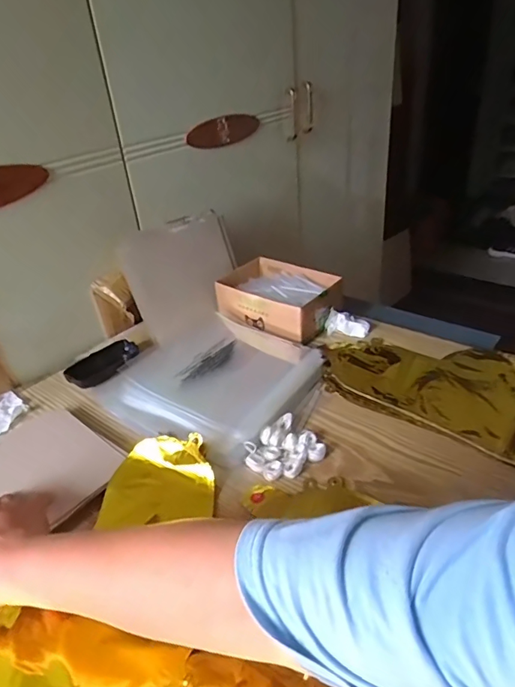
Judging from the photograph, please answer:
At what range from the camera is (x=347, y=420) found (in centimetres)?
58.5

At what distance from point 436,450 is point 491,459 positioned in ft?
0.189

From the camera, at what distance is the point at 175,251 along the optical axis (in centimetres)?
77.6

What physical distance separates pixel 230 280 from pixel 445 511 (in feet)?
2.075

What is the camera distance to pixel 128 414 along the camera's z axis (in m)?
0.607

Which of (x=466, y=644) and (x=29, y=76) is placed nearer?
(x=466, y=644)

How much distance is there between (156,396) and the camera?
2.009 ft

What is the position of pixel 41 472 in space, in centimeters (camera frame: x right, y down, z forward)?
(-24.1, 14.4, 51.9)

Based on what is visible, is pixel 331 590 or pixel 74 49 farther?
pixel 74 49

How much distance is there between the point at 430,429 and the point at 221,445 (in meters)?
0.253

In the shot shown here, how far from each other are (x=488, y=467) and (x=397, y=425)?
0.108 meters

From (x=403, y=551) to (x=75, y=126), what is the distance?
805 mm

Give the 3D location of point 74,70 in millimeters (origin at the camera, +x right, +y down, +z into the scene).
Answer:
(-278, -415, 706)

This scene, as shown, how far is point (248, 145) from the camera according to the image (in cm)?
101.5

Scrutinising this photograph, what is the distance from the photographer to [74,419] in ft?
1.958

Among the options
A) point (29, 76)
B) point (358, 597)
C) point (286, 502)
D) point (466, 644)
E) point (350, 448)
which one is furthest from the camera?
point (29, 76)

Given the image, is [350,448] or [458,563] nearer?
[458,563]

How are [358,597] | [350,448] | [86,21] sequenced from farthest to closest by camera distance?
[86,21] > [350,448] > [358,597]

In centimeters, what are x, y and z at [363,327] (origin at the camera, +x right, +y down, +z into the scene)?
(17.2, -2.6, 75.2)

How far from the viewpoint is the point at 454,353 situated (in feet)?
2.261

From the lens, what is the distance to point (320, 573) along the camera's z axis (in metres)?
0.245

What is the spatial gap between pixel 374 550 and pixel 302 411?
36.2 centimetres

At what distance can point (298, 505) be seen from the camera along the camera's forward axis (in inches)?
18.85
